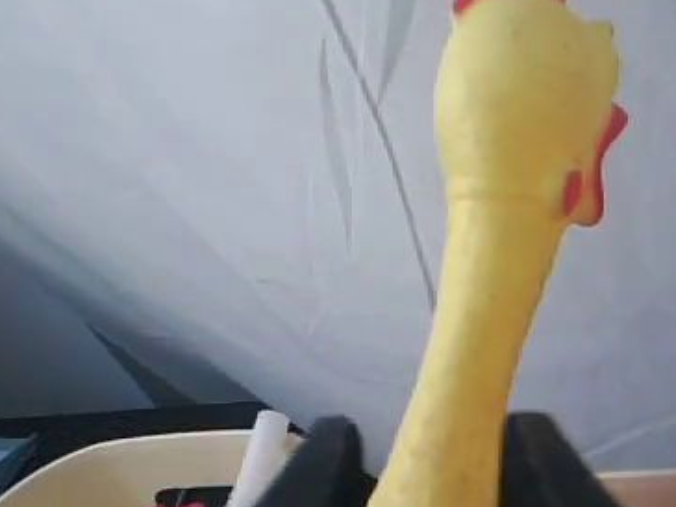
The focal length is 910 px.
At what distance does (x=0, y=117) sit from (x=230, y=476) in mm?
311

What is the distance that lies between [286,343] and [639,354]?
0.228m

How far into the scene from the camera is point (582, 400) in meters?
0.499

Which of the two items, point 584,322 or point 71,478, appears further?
point 584,322

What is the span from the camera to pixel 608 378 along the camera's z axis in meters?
0.479

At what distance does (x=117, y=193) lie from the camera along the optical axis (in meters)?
0.564

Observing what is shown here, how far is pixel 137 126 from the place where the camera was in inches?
20.22

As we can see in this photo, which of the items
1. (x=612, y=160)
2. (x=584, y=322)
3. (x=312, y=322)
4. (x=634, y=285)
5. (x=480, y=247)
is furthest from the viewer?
(x=312, y=322)

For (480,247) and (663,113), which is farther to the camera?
(663,113)

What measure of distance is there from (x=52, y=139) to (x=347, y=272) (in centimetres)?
19.2

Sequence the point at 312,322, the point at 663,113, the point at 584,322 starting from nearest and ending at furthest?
the point at 663,113
the point at 584,322
the point at 312,322

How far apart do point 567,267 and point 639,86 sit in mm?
111

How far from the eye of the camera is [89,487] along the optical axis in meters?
0.389

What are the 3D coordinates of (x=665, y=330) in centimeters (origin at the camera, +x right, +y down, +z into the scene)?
(16.2, 3.8, 44.0)

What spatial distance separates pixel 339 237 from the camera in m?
0.500

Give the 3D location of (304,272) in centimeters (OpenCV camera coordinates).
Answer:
(-1.9, 1.1, 53.3)

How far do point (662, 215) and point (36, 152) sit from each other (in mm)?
372

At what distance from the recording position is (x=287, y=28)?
16.50 inches

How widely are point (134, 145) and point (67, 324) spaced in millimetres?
454

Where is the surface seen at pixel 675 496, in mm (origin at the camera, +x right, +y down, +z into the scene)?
(89, 65, 237)

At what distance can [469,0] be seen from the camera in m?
0.223

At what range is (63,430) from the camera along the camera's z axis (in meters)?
1.090
